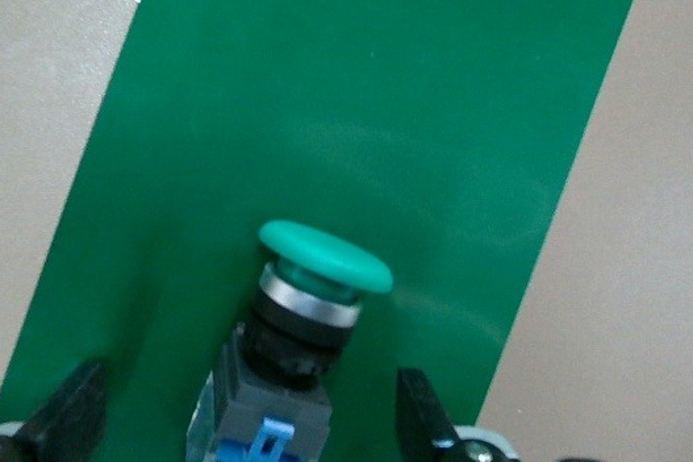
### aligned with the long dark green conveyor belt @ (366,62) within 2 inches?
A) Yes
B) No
B) No

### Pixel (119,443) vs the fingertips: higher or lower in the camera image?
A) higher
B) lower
B) lower

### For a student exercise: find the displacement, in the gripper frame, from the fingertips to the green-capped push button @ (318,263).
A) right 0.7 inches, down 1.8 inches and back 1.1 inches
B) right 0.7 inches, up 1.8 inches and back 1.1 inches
B) right 0.7 inches, up 1.8 inches and back 1.1 inches

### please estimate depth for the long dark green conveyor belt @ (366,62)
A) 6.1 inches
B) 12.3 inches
A) 6.1 inches

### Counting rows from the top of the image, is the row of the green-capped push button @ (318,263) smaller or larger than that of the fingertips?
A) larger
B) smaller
B) smaller

